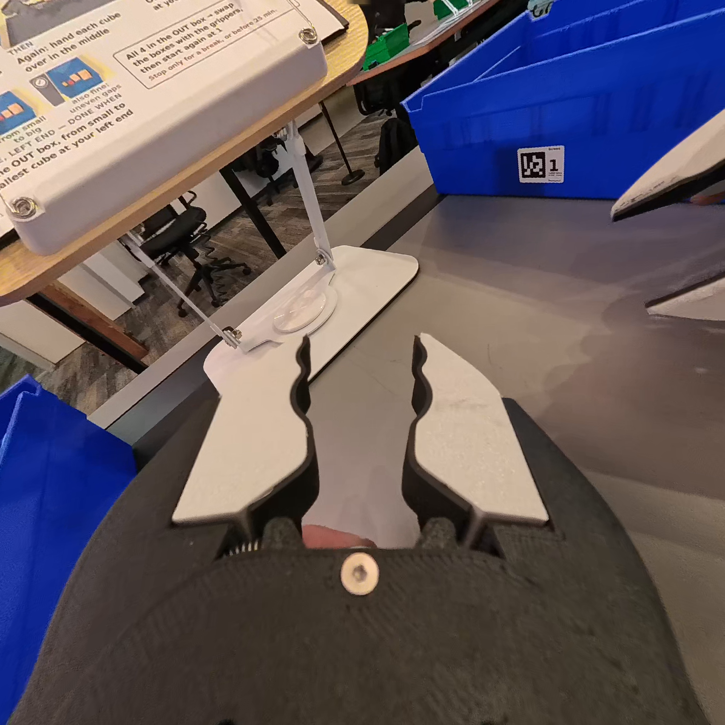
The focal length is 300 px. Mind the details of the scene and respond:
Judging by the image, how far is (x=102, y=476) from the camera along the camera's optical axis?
0.222 meters

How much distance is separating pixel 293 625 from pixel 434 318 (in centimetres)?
22.5

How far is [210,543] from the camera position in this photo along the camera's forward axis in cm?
5.6

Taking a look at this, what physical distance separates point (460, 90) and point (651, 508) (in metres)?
0.326

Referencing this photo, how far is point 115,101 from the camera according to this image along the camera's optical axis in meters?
0.181

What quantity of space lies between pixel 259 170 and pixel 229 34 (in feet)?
13.959

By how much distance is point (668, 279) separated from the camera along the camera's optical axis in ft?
0.604

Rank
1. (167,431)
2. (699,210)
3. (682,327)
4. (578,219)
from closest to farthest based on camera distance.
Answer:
1. (682,327)
2. (699,210)
3. (578,219)
4. (167,431)

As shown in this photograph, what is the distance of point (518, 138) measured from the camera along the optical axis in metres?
0.260

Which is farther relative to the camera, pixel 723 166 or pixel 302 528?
pixel 302 528

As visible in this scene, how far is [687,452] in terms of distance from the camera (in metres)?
0.130

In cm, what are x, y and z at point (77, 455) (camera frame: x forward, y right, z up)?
(21.9, -20.4, -6.7)

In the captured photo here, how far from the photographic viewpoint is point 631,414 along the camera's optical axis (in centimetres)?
14.7

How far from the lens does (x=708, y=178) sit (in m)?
0.106

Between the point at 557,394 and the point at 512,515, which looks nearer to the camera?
the point at 512,515

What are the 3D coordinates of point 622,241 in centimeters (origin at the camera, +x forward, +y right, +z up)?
(21.6, 18.5, 8.6)

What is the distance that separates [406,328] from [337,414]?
90 mm
